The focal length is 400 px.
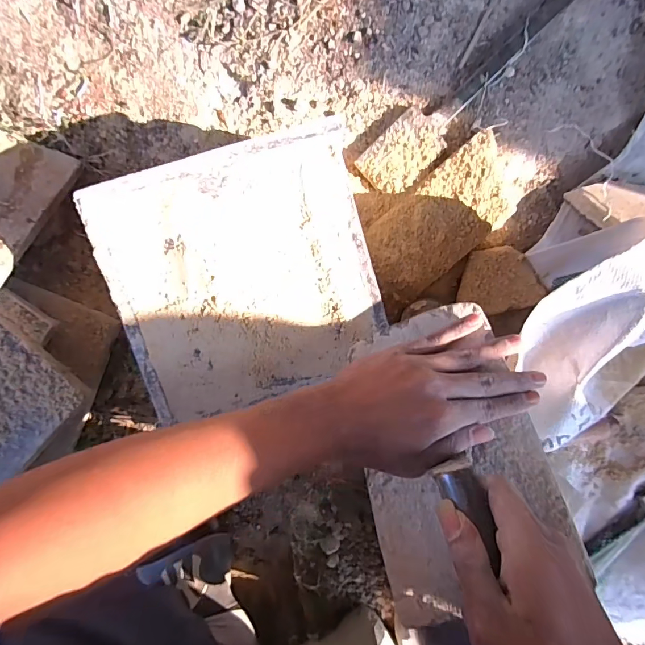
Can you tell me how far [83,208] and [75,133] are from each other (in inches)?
7.30

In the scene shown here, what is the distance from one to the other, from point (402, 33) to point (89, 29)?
1.149 ft

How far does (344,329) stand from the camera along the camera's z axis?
36.6 centimetres

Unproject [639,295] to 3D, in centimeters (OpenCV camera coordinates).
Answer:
(26.5, -2.2, 32.9)

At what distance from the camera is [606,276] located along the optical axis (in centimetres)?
33.4

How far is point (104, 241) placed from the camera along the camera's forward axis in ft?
1.14

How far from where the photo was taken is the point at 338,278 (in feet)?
1.18

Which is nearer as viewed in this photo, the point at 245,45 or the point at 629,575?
the point at 245,45

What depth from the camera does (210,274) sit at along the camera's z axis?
35.5 cm

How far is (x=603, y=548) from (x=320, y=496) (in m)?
0.39

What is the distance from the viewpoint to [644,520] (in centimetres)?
53.3

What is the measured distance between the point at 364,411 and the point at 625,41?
537 millimetres

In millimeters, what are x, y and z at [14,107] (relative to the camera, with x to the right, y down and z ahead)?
(-346, -242, 456)

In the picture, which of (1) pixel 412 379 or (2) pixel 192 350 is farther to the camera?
(2) pixel 192 350

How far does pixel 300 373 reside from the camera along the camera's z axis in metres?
0.37

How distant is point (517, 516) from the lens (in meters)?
0.23

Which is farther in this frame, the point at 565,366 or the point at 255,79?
the point at 255,79

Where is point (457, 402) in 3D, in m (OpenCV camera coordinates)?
(0.101, 0.060, 0.299)

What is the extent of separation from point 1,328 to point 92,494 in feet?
0.97

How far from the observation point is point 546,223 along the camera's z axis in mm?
490

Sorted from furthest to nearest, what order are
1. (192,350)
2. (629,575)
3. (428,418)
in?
1. (629,575)
2. (192,350)
3. (428,418)

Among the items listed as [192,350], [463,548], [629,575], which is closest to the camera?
[463,548]

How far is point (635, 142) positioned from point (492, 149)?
0.18 meters
